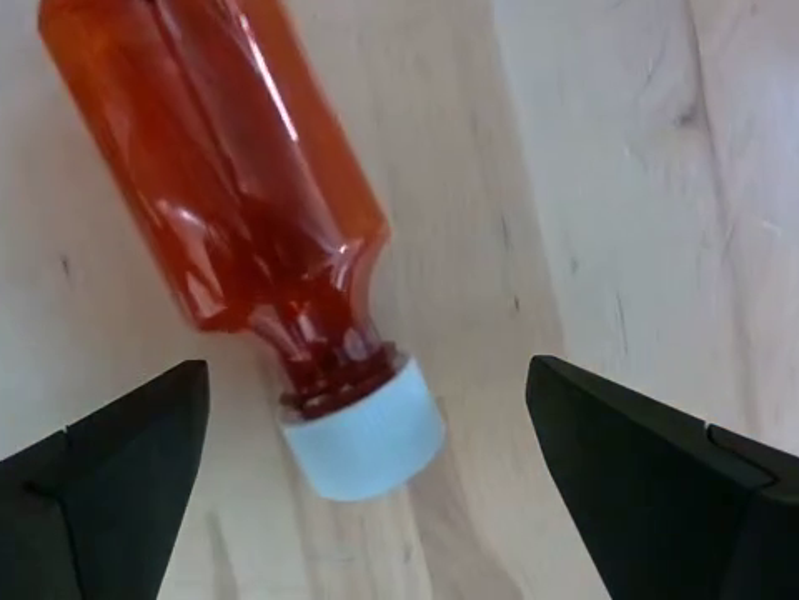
Question: Looking at this photo, which side of the white cap near (370, 444) holds the red bottle near (185, 69), right or left? Format: JSON
Answer: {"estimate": "left"}

Question: Would the red bottle near (185, 69) have to move leftward in the picture to reach its centre? Format: JSON
Answer: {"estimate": "no"}

